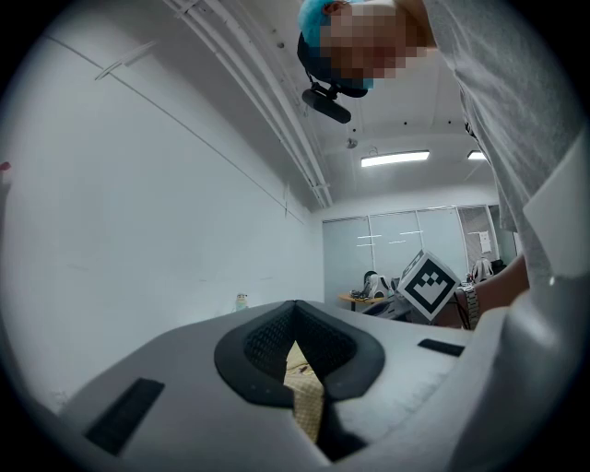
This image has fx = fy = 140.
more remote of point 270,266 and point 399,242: Point 399,242
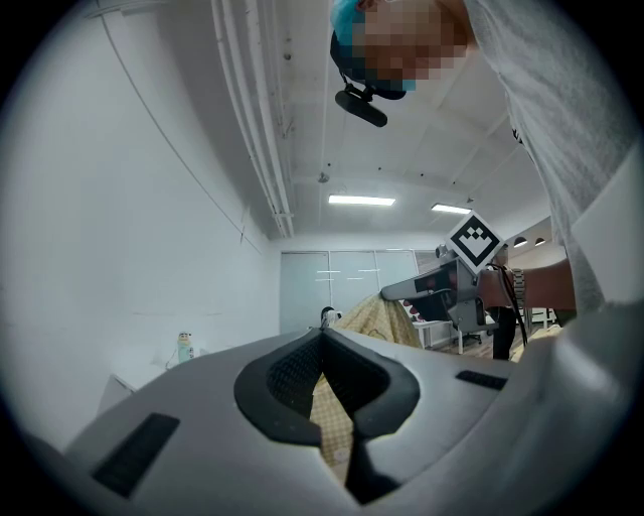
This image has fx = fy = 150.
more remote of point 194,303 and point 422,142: Point 422,142
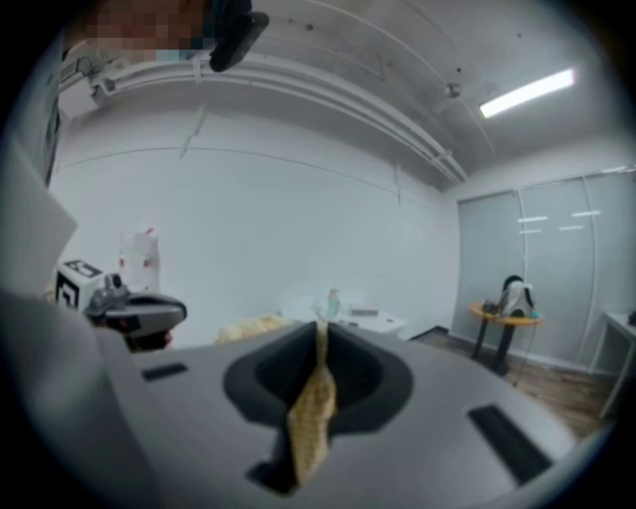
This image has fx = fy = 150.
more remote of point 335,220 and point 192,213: Point 335,220
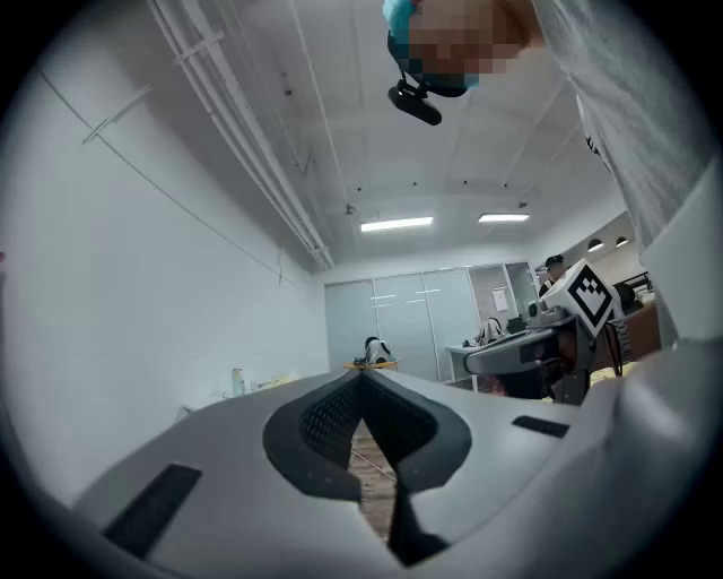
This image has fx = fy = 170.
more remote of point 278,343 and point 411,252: Point 411,252
